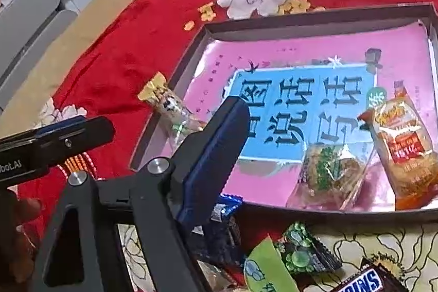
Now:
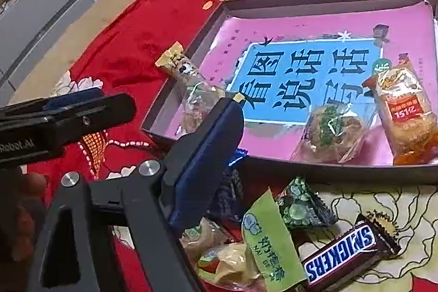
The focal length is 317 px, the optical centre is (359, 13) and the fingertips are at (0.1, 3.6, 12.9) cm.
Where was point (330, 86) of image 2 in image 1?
[323, 119]
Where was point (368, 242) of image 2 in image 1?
[375, 286]
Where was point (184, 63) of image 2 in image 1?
[167, 97]
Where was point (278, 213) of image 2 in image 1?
[280, 261]
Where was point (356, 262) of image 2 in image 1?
out of view
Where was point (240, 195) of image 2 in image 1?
[238, 243]
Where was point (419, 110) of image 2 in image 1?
[420, 149]
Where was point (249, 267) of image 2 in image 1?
out of view
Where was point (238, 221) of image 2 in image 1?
[239, 266]
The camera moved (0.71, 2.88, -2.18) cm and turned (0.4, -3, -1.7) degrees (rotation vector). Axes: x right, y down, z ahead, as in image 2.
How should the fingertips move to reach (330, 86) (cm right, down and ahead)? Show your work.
Match in image 1: (323, 119)
Lens distortion: too large to triangulate
Depth ≈ 30.9 cm
Right of the camera ≈ -2.9 cm
Down from the camera ≈ 7.3 cm
From the fingertips = (right, down, depth) - fingertips = (-2.9, 7.3, 30.9) - (0.1, 3.6, 12.9) = (-3.0, 3.7, 18.0) cm
Between the fingers? no
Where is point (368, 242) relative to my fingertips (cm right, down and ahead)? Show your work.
Match in image 1: (375, 286)
Lens distortion: too large to triangulate
Depth ≈ 17.0 cm
Right of the camera ≈ 0.6 cm
Down from the camera ≈ 15.2 cm
From the fingertips = (right, down, depth) - fingertips = (0.6, 15.2, 17.0) - (0.1, 3.6, 12.9) = (0.5, 11.6, 4.1) cm
Between the fingers? no
